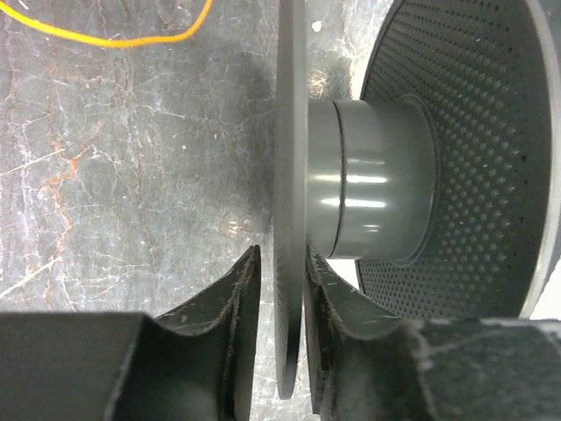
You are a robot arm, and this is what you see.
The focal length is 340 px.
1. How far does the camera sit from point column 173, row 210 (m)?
About 0.278 m.
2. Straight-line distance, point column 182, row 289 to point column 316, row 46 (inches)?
About 8.8 in.
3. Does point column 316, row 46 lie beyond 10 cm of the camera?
Yes.
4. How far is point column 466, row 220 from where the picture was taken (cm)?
About 11.9 cm.
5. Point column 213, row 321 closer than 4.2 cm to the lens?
No.
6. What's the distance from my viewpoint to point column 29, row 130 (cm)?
About 26.0 cm.
